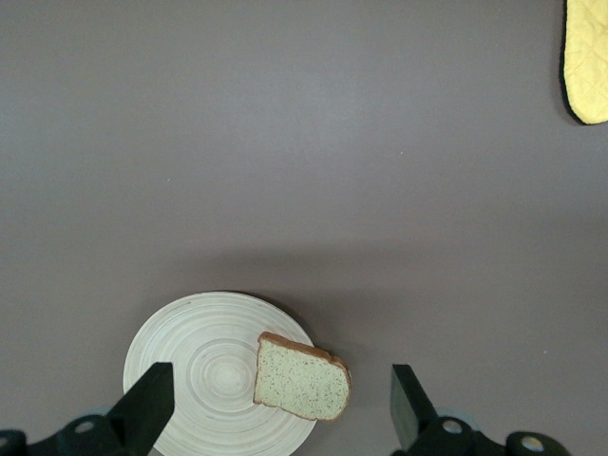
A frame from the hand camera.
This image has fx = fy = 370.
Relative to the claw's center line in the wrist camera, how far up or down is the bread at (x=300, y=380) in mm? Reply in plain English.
The bread at (x=300, y=380) is 182mm down.
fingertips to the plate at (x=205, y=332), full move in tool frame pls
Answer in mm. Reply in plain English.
It's 144mm left, 125mm down and 384mm forward in the gripper's frame.
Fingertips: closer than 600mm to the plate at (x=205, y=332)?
yes
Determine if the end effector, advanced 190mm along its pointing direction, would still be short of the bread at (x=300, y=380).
yes
